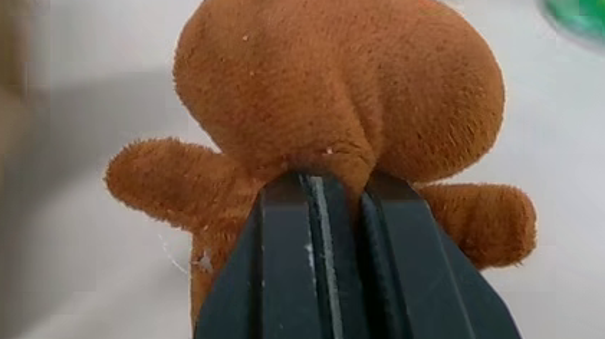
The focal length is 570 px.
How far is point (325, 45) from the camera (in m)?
0.104
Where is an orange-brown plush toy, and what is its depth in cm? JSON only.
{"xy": [316, 66], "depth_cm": 10.1}
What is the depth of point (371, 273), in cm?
7.0
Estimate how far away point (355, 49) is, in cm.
10.5
